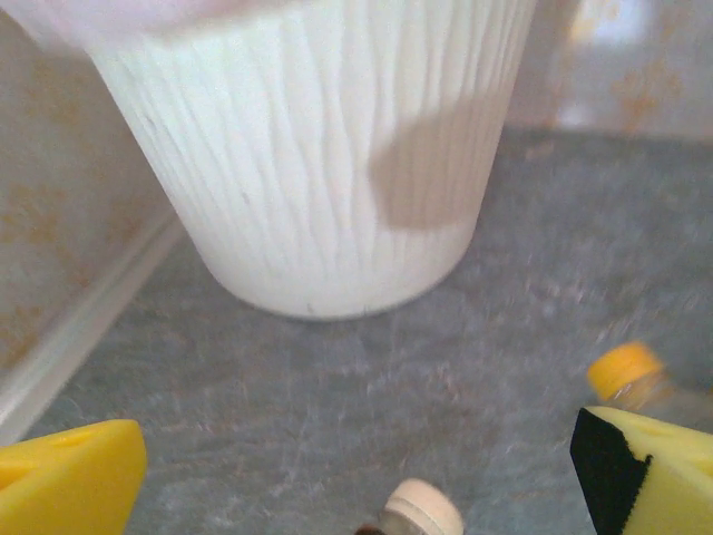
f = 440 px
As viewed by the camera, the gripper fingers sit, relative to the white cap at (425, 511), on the left.
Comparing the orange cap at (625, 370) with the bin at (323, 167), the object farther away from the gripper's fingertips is the orange cap.
